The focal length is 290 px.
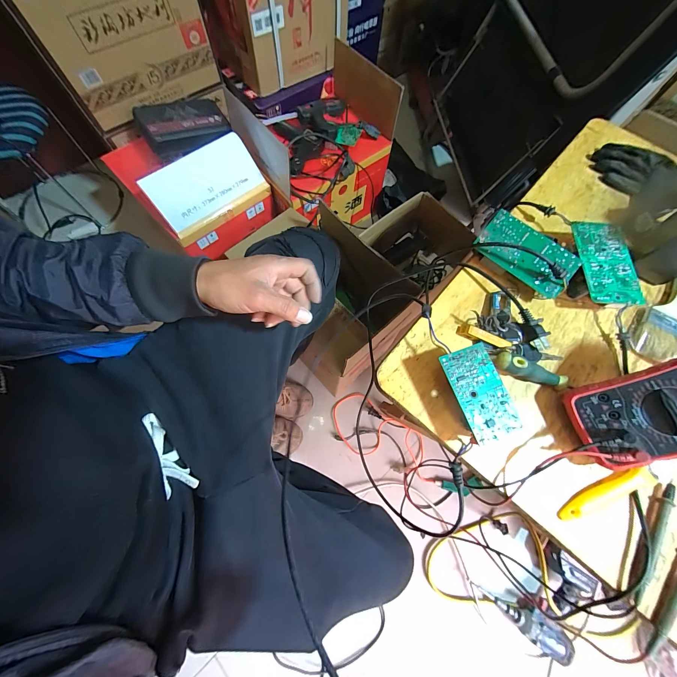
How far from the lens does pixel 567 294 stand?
40.0 centimetres

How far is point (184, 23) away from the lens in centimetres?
69.4

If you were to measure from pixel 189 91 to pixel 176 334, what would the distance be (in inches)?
31.27

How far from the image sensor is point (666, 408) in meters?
0.282

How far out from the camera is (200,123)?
74.3 centimetres

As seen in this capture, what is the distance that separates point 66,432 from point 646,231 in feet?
2.437

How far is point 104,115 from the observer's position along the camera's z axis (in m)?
0.720

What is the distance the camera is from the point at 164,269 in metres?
0.305

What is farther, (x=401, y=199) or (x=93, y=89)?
(x=401, y=199)

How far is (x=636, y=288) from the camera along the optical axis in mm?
371

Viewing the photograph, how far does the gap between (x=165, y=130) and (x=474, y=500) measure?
1242mm

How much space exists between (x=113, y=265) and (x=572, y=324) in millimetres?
544

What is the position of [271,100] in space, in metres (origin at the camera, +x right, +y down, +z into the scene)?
(-0.193, -0.683, 0.833)

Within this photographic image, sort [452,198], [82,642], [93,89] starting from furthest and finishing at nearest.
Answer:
[452,198] → [93,89] → [82,642]

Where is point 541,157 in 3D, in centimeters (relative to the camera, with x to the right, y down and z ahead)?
(47.7, -42.4, 68.2)

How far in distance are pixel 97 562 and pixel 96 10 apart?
0.979m

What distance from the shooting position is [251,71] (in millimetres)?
805

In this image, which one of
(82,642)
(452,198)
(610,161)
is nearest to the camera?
(82,642)

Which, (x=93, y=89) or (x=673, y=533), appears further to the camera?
(x=93, y=89)

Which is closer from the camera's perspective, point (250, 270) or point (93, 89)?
point (250, 270)

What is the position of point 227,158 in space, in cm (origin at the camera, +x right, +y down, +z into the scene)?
(-27.7, -44.9, 72.5)

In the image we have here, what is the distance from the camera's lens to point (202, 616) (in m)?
0.342

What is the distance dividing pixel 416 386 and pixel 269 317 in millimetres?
199
